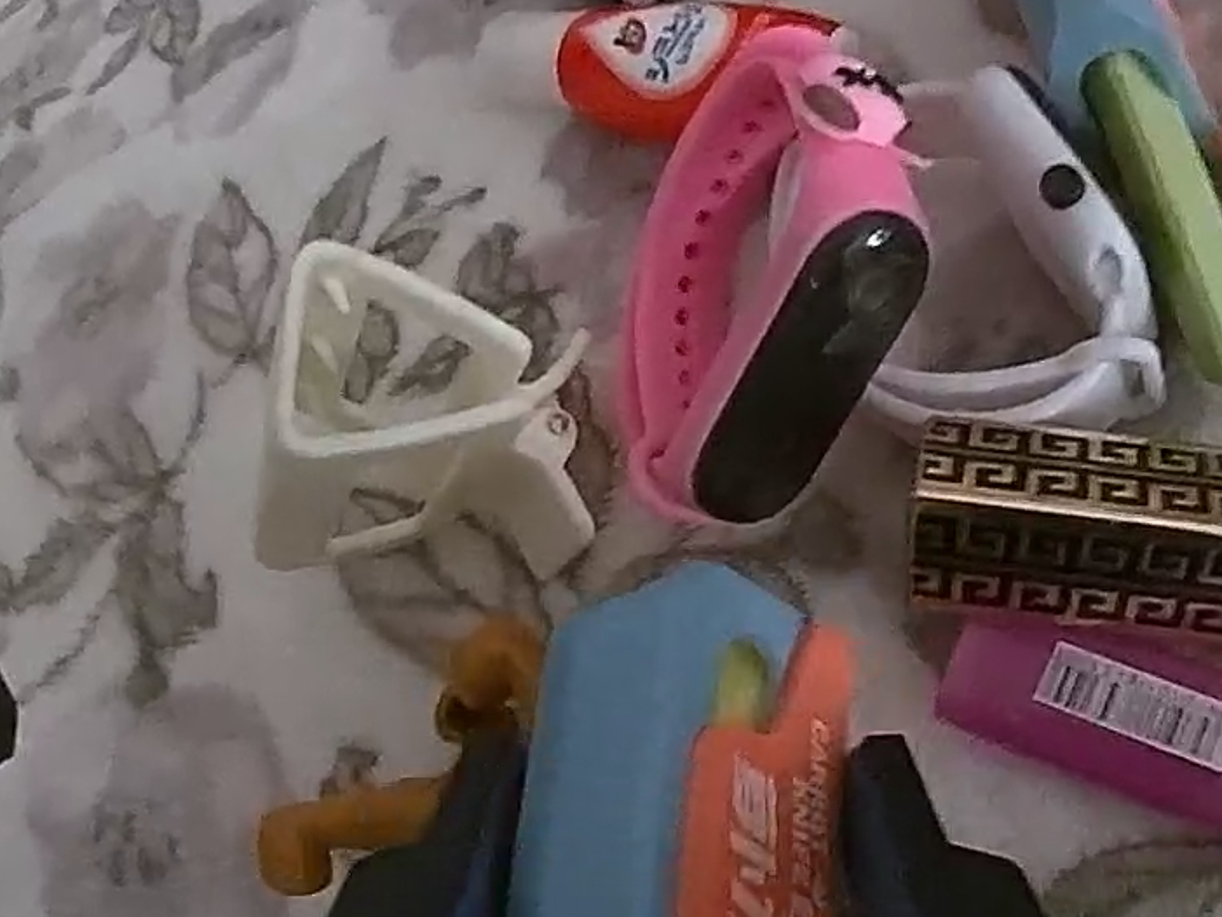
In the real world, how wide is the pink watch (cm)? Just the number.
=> 6.3
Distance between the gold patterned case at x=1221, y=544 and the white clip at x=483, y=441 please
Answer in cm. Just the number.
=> 9.3
